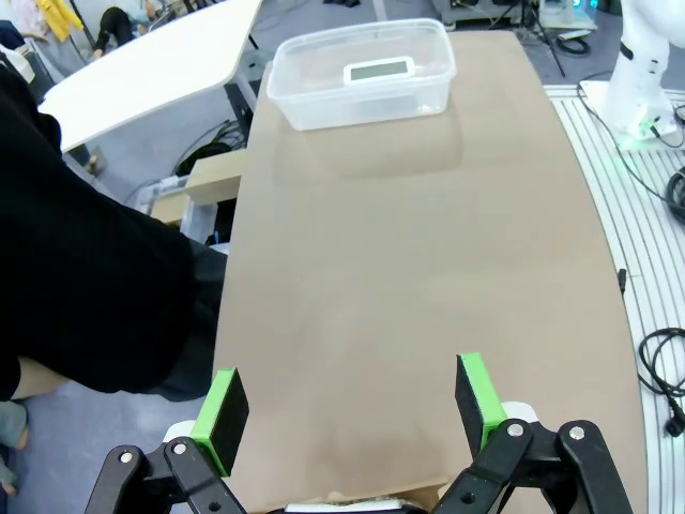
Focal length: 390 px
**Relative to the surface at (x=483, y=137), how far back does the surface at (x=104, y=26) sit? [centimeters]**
About 243.8 cm

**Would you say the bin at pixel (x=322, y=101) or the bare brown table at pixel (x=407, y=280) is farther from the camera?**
The bin

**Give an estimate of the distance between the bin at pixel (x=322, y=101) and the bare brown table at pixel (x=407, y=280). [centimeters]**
About 33.6 cm

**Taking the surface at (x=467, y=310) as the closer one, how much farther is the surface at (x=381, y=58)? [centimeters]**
About 22.0 cm

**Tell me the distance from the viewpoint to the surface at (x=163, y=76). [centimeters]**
About 97.2 cm

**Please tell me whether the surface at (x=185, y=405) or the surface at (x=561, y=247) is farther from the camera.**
The surface at (x=185, y=405)

